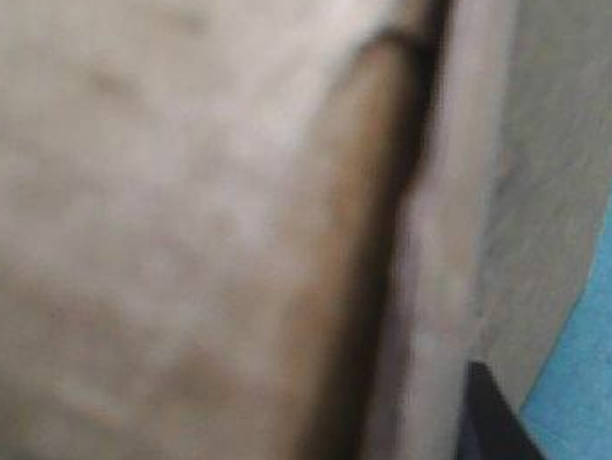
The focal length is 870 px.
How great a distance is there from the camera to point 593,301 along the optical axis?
21.6 cm

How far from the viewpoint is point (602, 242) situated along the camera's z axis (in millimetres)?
219

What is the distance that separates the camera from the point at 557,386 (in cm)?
21.1

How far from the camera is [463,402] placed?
0.104 meters

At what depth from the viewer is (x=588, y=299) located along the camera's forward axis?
21.6 centimetres
